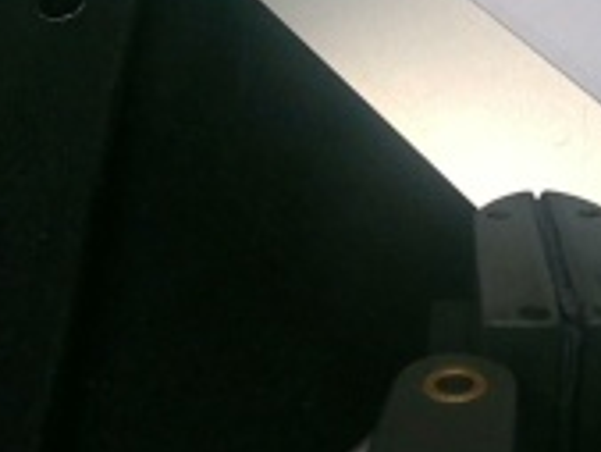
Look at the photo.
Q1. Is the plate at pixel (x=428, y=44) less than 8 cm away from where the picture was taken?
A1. No.

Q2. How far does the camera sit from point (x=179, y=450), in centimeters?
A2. Approx. 9.2 cm.

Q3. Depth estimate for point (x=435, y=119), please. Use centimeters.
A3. Approx. 11.2 cm.

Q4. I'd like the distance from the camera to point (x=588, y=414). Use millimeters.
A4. Approx. 71 mm.

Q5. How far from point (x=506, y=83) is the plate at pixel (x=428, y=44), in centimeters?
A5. Approx. 1.6 cm.

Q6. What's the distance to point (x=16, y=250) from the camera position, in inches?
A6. Approx. 4.2 in.

